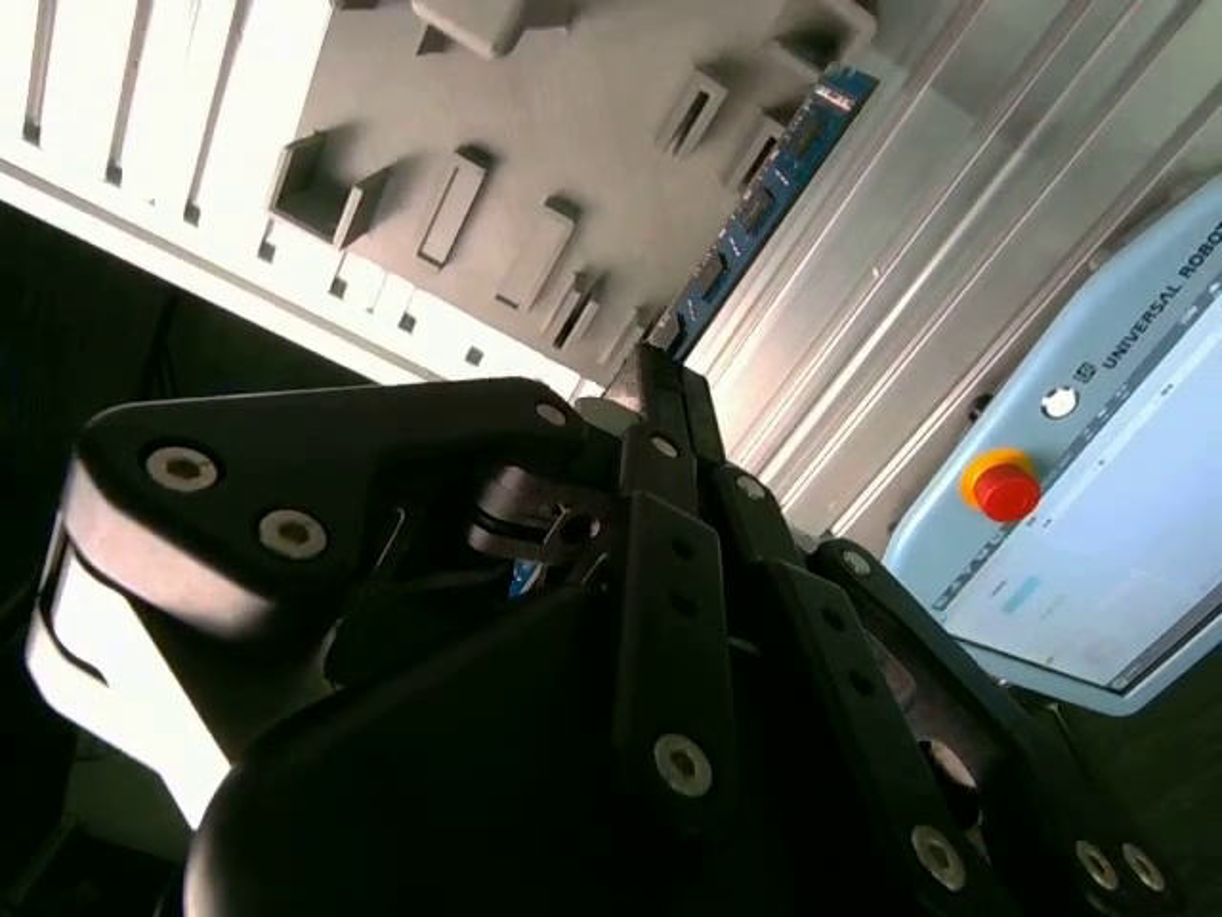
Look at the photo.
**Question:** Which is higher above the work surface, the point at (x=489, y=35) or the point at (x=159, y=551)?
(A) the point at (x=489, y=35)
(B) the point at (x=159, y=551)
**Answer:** (B) the point at (x=159, y=551)

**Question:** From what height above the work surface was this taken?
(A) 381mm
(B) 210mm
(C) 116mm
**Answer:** (A) 381mm

